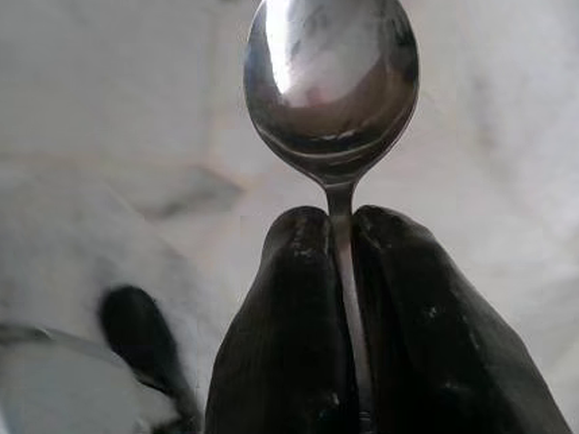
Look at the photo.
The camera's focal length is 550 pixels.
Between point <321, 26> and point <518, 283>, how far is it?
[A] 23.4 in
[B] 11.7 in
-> [A] 23.4 in
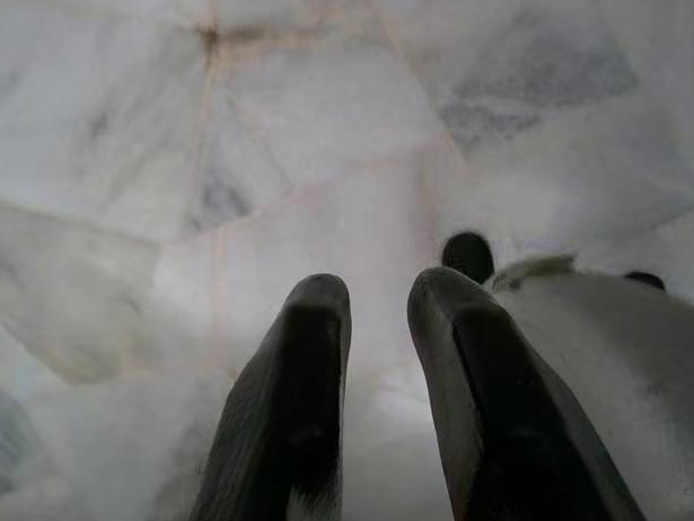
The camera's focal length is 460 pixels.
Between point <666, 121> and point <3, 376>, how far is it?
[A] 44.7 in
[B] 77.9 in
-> [A] 44.7 in
